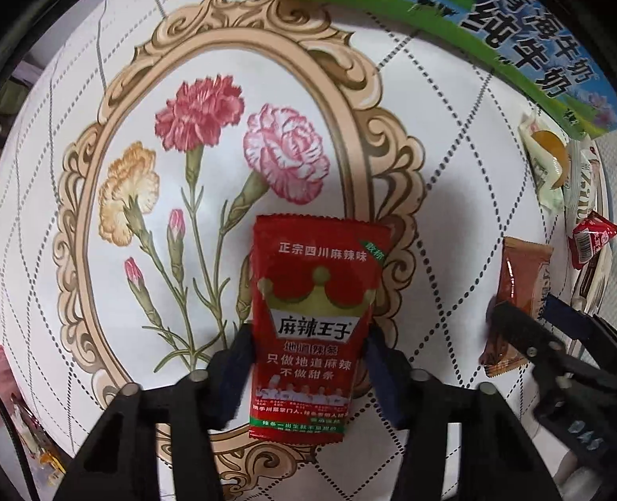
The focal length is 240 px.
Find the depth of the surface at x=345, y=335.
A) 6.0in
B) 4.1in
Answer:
B)
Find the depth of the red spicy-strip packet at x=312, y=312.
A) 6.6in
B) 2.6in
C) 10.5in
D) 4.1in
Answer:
D)
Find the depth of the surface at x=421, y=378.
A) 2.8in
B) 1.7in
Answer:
A)
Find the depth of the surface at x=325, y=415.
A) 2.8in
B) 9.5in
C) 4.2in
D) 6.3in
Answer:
C)
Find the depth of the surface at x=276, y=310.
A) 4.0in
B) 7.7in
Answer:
A)
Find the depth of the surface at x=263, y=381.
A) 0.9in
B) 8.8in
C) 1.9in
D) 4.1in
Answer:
D)
